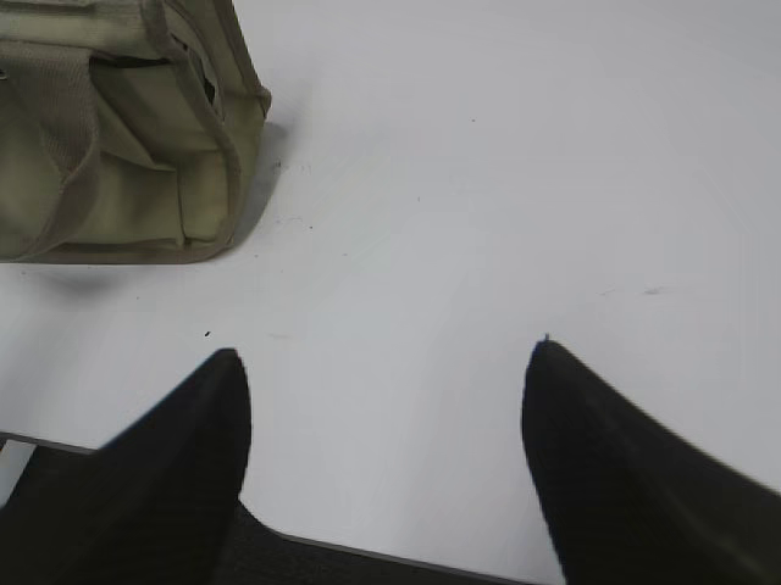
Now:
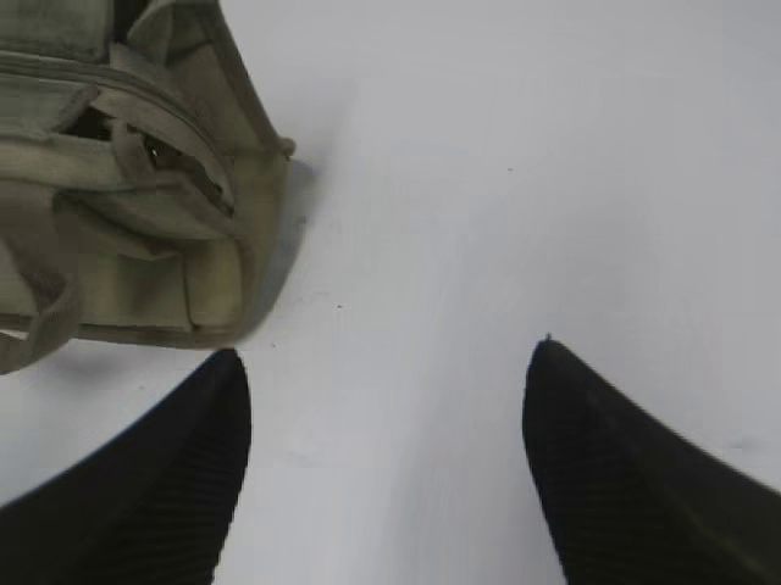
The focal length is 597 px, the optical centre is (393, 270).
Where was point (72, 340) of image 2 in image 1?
[68, 264]
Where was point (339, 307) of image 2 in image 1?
[315, 226]
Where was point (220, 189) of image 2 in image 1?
[213, 89]
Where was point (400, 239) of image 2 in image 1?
[365, 174]
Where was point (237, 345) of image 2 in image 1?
[224, 259]
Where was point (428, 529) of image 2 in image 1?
[405, 385]
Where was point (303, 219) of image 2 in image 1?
[278, 164]
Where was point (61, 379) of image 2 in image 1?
[60, 294]
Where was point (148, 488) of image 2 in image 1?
on the gripper
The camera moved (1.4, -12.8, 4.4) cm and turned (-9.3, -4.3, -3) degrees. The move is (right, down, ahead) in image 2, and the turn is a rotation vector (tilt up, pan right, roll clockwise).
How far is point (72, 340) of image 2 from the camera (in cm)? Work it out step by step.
Same point in image 1: (68, 264)
Lens distortion: small
Without the rotation = (68, 264) rotated by (9.3, 4.3, 3) degrees = (122, 152)
Parallax in y = 152 - 340 = -188 px
Pixels from centre = 152 - 270 = -118 px
Depth = (focal length * move down - pixels from centre * move ahead) / parallax = (597 * (-12.8) - (-118) * 4.4) / (-188) = (-7641.6 - (-519.2)) / (-188) = -7122.4 / (-188) = 37.9 cm
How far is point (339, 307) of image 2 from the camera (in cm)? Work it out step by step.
Same point in image 1: (315, 226)
Lens distortion: small
Without the rotation = (315, 226) rotated by (9.3, 4.3, 3) degrees = (364, 124)
Parallax in y = 124 - 307 = -183 px
Pixels from centre = 124 - 270 = -146 px
Depth = (focal length * move down - pixels from centre * move ahead) / parallax = (597 * (-12.8) - (-146) * 4.4) / (-183) = (-7641.6 - (-642.4)) / (-183) = -6999.2 / (-183) = 38.2 cm
